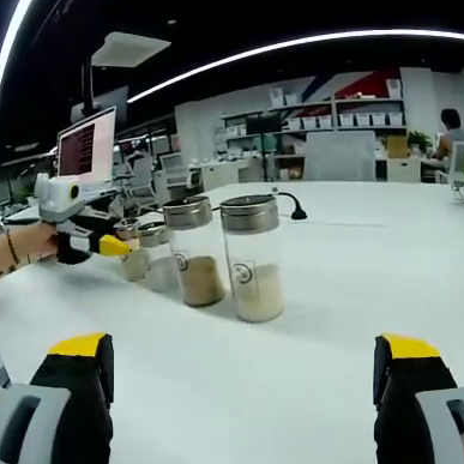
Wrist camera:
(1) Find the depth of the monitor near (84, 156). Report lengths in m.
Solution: 0.659 m
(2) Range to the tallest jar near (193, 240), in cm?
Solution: 26.4 cm
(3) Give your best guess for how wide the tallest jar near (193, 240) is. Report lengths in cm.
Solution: 4.8 cm
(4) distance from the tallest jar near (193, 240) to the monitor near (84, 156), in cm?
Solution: 64.2 cm
